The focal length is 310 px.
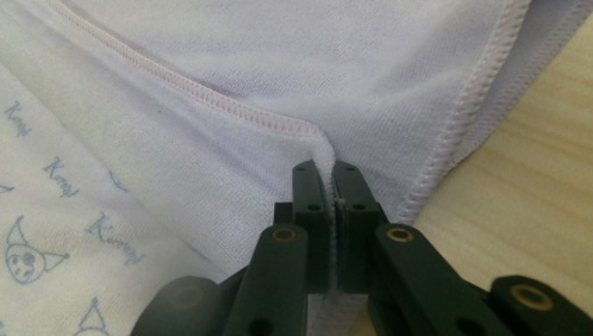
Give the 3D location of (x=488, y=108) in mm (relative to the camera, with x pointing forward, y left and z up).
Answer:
(105, -67, 20)

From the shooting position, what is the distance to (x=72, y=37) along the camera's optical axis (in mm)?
191

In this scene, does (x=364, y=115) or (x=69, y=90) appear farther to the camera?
(x=69, y=90)

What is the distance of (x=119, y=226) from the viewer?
0.434 ft

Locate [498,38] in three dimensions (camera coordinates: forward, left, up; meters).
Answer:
(0.099, -0.066, 0.042)

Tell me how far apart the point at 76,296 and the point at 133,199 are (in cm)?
4.4

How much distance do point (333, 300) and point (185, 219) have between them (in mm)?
71

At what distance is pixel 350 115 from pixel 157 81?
0.111 meters

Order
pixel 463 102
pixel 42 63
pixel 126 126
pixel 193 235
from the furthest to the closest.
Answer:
pixel 42 63, pixel 126 126, pixel 193 235, pixel 463 102

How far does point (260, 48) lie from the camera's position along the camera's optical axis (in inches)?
6.18

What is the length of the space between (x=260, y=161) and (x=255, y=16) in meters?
0.091

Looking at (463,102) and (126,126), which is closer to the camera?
(463,102)

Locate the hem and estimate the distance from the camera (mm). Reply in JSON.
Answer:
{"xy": [325, 153], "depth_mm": 111}

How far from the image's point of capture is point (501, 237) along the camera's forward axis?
0.379 feet

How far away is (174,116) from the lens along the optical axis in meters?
0.155

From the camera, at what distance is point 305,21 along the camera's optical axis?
15.4 cm

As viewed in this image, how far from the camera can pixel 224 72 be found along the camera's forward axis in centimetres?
15.6

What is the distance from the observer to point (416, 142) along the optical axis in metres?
0.100
